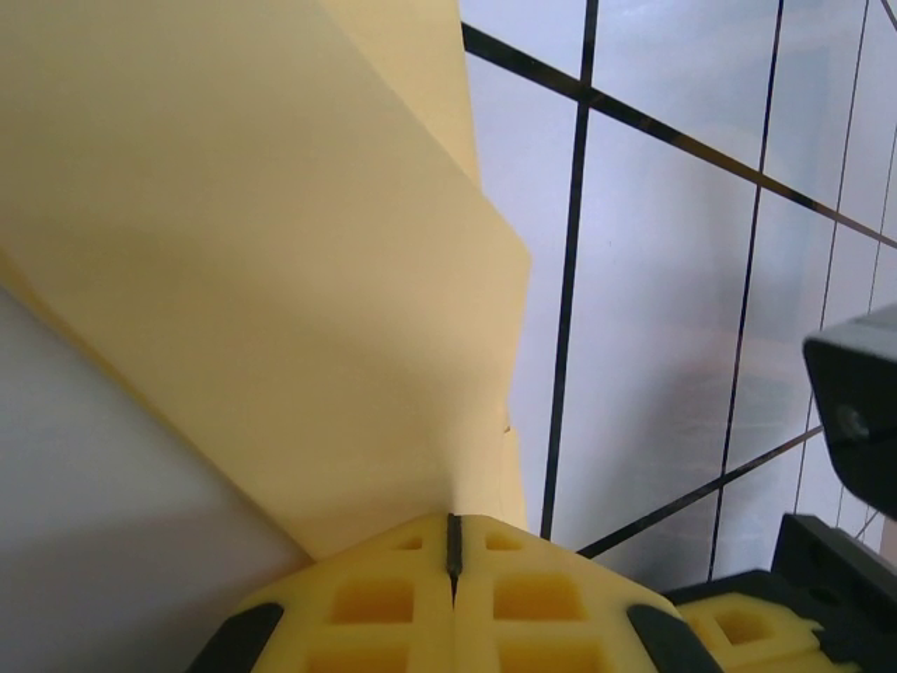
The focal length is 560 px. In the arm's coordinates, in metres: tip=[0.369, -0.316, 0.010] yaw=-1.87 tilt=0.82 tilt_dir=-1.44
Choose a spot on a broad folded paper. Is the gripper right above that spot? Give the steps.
Broad folded paper: pixel (282, 281)
Spot straight below the gripper: (442, 535)
Error right in the picture ≈ -0.028 m
Error up in the picture ≈ 0.045 m
Picture right, in the arm's axes = (cos(yaw), sin(yaw)) = (cos(-1.87), sin(-1.87)) = (-0.295, -0.956)
Picture up, in the arm's axes = (-sin(yaw), cos(yaw)) = (0.956, -0.295)
Move = error right × picture right + error up × picture up = -0.028 × (-0.295, -0.956) + 0.045 × (0.956, -0.295) = (0.051, 0.013) m
New position = tip + move = (0.369, -0.316) + (0.051, 0.013) = (0.420, -0.303) m
Length of the move = √(0.051² + 0.013²) = 0.053 m
Lined up (within 0.02 m)? 0.053 ≥ 0.02, so no
